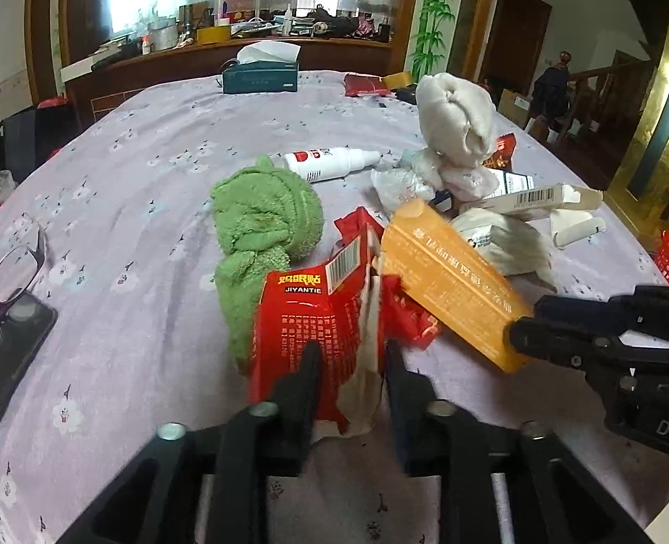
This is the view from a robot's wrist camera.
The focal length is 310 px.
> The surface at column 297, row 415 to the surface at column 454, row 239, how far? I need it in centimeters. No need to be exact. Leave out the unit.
12
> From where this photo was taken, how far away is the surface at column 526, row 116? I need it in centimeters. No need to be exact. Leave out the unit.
259
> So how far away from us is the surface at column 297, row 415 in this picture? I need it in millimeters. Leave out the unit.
77
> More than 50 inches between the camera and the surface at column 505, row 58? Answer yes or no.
Yes
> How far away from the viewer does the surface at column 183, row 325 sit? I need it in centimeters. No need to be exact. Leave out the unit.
16
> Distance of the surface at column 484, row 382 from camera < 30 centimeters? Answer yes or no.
Yes
